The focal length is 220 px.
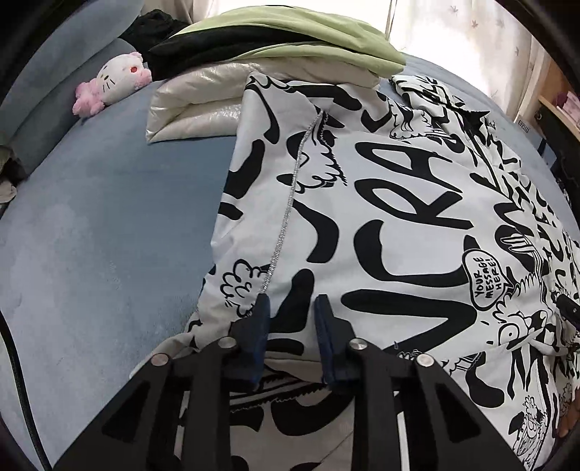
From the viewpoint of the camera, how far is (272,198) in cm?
15.8

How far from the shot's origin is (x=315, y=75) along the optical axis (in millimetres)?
172

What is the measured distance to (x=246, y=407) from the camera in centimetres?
9.8

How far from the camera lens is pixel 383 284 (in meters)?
0.124

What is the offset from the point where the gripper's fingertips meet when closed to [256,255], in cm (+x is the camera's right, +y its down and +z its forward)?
(-2.1, -2.5, 0.2)

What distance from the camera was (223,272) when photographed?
0.418 feet

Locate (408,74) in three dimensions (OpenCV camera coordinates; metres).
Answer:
(0.314, -0.438, 0.404)

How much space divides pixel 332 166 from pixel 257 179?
0.067 metres

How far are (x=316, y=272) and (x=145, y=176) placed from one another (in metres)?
0.200

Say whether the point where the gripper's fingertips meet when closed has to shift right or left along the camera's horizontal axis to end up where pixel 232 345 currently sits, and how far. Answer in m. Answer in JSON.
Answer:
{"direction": "left", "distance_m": 0.021}

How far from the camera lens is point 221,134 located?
0.226 meters

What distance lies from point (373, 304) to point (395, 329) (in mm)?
20

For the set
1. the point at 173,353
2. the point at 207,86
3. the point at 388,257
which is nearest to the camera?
the point at 173,353

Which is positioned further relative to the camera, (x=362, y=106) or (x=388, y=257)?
(x=362, y=106)

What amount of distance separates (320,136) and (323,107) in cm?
3.2

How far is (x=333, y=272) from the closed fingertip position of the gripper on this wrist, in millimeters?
30

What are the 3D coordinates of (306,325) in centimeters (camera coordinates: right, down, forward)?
(0.8, 4.7, 11.3)

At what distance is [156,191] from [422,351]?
246mm

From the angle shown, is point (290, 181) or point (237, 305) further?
point (290, 181)

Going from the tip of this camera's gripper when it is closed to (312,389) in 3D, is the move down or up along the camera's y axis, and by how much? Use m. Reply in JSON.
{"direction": "down", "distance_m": 0.051}

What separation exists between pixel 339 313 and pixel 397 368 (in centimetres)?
5.4

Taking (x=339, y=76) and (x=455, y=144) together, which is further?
(x=455, y=144)

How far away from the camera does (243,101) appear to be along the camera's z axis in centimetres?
16.1

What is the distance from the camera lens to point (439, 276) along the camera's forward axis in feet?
0.398

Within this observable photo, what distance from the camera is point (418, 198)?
16.6 cm

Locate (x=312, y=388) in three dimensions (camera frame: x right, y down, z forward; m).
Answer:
(0.012, 0.085, 0.105)

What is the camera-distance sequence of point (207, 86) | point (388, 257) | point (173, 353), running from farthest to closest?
1. point (207, 86)
2. point (388, 257)
3. point (173, 353)
